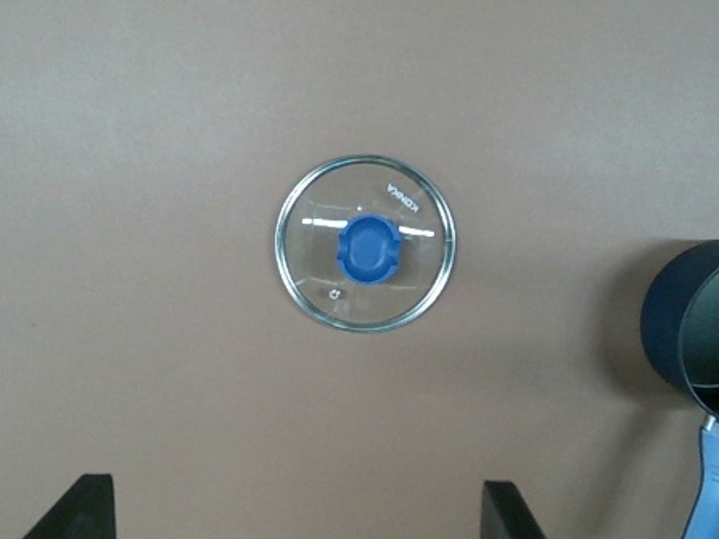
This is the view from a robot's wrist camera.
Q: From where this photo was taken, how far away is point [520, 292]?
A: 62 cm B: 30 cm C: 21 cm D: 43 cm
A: A
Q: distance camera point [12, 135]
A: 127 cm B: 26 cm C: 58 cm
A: C
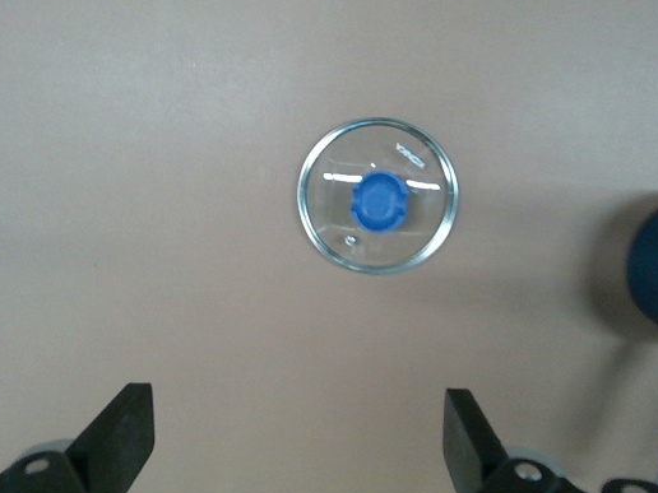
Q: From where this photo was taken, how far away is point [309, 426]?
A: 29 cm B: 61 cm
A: B
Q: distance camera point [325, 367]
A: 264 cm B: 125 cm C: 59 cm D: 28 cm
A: C
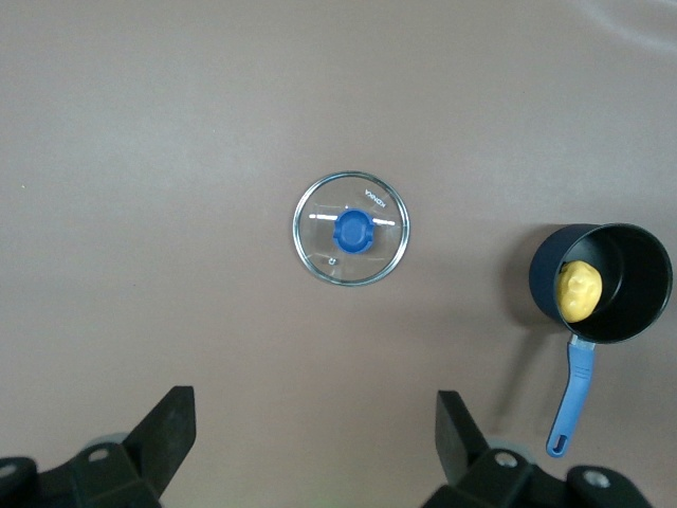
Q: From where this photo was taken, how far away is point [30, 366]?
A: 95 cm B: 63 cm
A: B
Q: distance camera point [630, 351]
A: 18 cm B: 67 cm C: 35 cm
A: B
